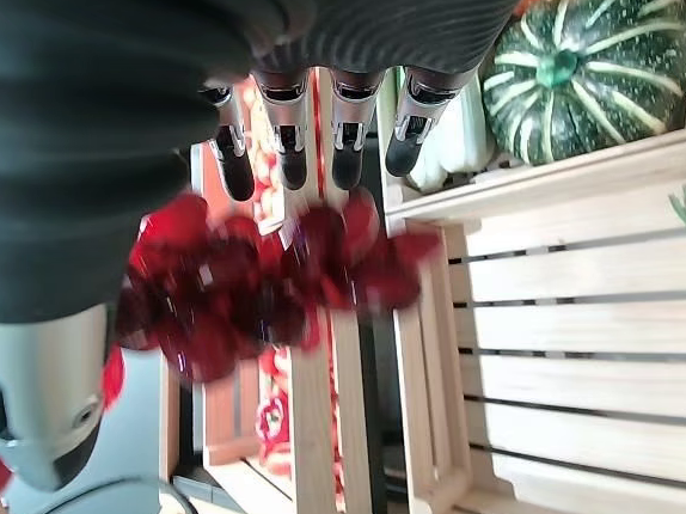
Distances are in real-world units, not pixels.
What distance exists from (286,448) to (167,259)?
21.45 inches

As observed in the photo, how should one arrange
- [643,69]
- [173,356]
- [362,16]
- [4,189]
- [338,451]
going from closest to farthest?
1. [4,189]
2. [362,16]
3. [173,356]
4. [643,69]
5. [338,451]

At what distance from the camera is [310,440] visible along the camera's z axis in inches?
19.30

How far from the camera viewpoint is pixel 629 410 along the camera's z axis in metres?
0.475

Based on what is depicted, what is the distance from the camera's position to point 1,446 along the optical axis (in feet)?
0.211

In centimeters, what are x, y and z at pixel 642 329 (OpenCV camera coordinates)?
(35.9, 8.8, 47.2)

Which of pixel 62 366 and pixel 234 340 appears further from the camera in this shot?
pixel 234 340

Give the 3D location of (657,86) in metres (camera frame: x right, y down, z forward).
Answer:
(0.309, -0.167, 0.395)

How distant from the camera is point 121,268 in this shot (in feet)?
0.201

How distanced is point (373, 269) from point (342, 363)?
433mm

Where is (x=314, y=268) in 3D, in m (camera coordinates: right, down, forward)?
(-0.010, 0.004, 0.131)

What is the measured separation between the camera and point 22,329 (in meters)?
0.054

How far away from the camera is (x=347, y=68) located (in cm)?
9.7

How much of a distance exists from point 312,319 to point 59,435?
0.087m

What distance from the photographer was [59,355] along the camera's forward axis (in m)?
0.060

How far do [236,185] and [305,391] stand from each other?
388 millimetres

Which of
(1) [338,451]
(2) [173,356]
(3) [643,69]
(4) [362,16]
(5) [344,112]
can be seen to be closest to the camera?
(4) [362,16]

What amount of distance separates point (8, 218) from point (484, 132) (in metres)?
0.554

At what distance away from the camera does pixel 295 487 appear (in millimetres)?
469

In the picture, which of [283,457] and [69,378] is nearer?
[69,378]

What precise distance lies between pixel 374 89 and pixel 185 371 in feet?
0.387

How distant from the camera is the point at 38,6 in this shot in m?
0.036

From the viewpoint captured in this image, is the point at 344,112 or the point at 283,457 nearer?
the point at 344,112
